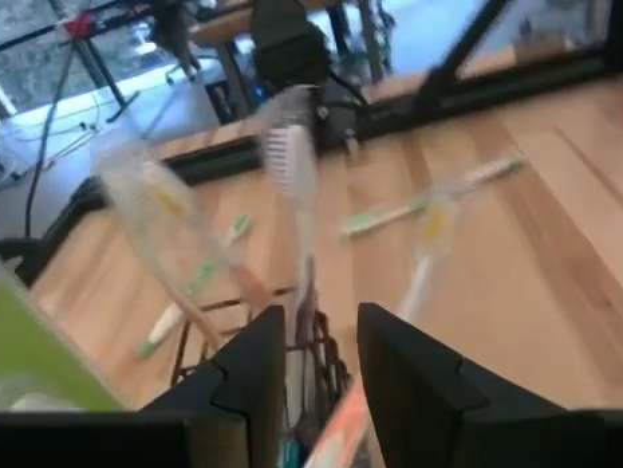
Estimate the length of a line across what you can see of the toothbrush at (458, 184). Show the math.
Real span ≈ 18.8 cm
Opposite edges: (342, 230), (524, 159)
Span in the image = √((524 - 342)² + (230 - 159)²) = 195 px
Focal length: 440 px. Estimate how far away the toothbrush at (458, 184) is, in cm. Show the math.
Depth = focal length · real span / span in the image = 440 · 18.8 / 195 = 42.4 cm
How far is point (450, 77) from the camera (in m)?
0.495
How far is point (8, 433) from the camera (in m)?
0.034
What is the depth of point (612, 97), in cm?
45.0
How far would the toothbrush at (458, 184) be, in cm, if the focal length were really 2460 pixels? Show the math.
Depth = focal length · real span / span in the image = 2460 · 18.8 / 195 = 237.2 cm
